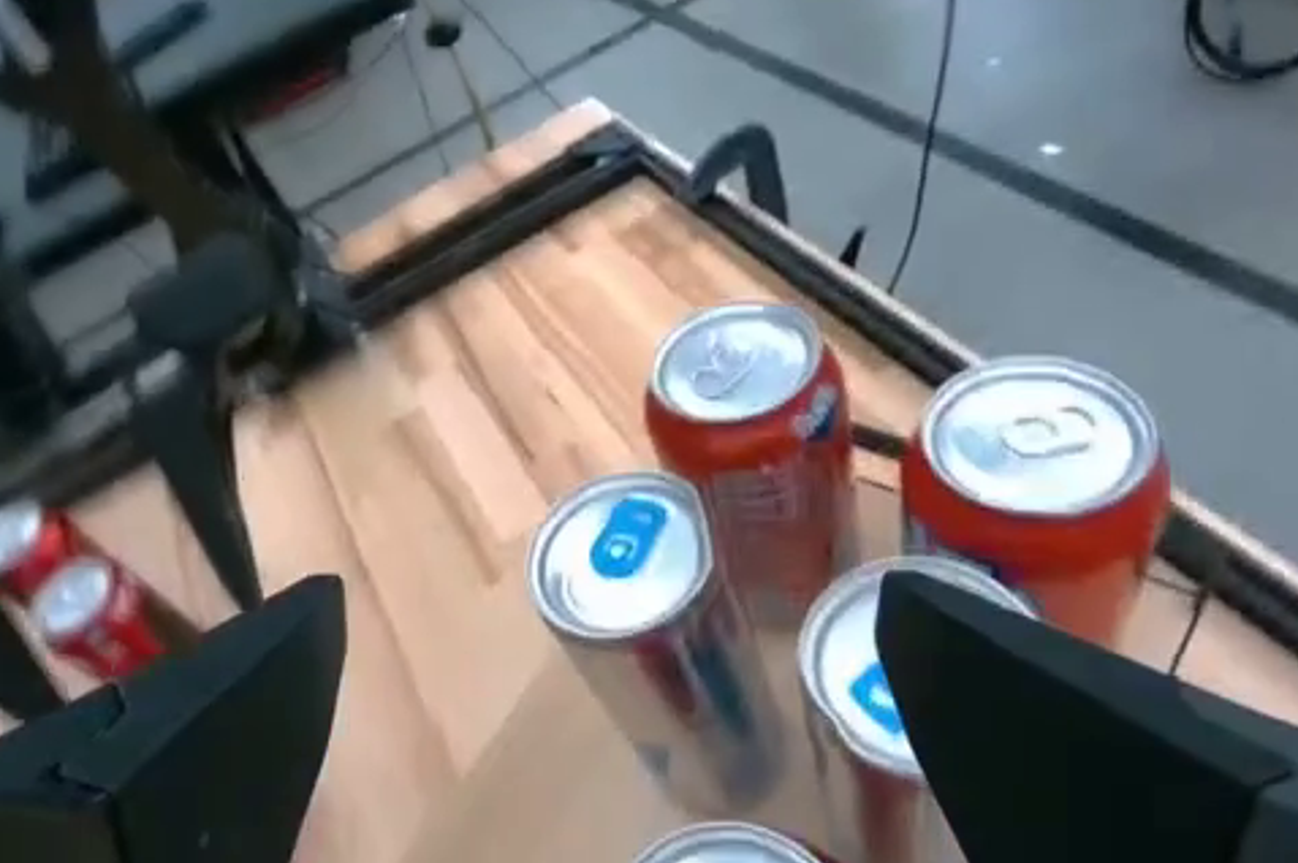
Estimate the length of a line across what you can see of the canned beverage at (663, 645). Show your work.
Physical size ≈ 4.6 cm
Opposite edges: (585, 678), (741, 614)
Size in pixels = √((741 - 585)² + (678 - 614)²) = 169 px
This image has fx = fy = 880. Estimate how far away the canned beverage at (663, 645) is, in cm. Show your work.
Distance from the camera = focal length · physical size / size in pixels = 880 · 4.6 / 169 = 24.0 cm
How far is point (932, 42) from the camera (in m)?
2.421
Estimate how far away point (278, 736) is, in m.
0.085
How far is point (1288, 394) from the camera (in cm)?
143.1
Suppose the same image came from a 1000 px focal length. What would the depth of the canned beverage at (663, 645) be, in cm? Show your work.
Distance from the camera = focal length · physical size / size in pixels = 1000 · 4.6 / 169 = 27.2 cm
